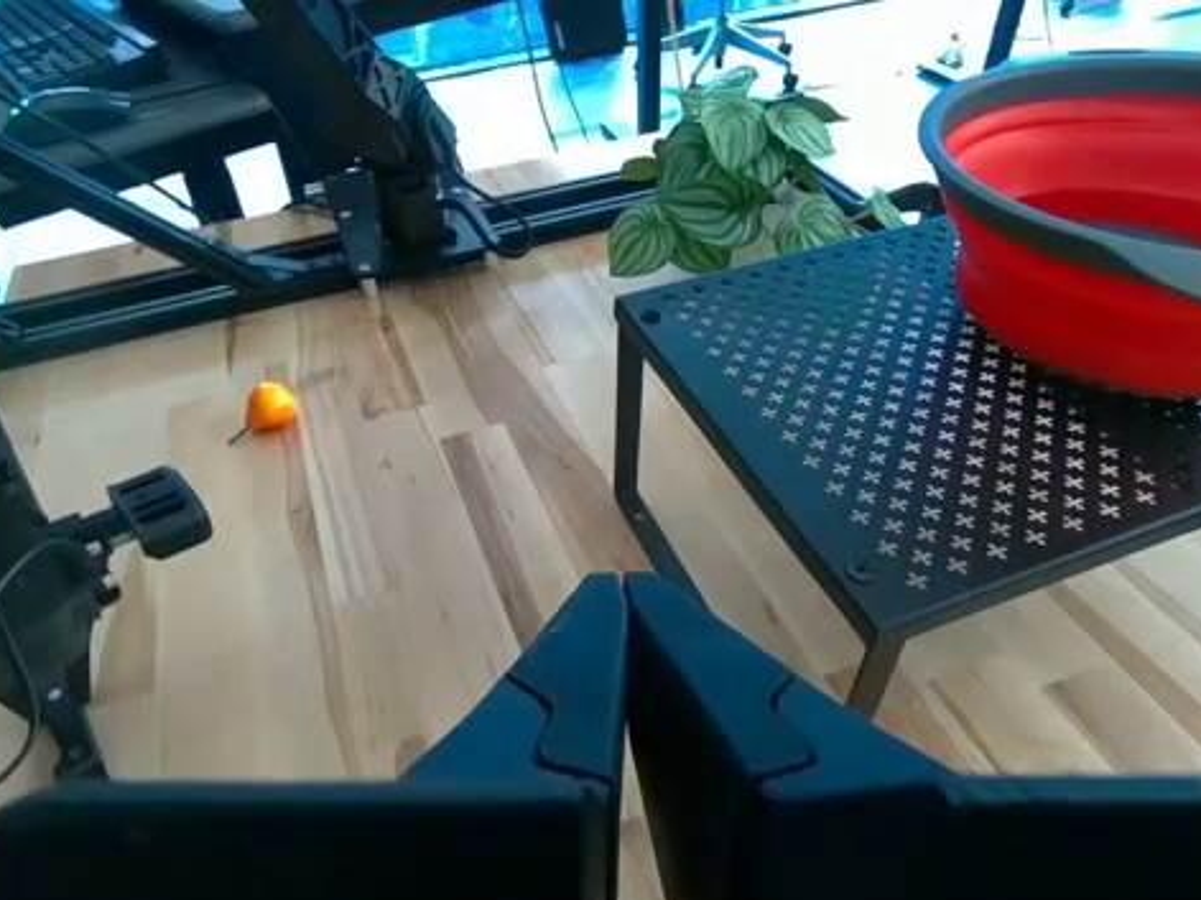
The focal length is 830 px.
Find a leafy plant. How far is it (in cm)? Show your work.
Position in the image: (727, 166)
Opposite edges: (717, 78), (755, 240)
Size in the image = √((755 − 717)² + (240 − 78)²) = 166 px
Physical size ≈ 12.5 cm
Depth = focal length × physical size / size in the image = 830 × 12.5 / 166 = 62.5 cm
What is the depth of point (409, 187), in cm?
67.4
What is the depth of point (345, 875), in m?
0.035
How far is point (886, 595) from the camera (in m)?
0.269
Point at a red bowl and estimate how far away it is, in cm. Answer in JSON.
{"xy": [1146, 169], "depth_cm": 38.9}
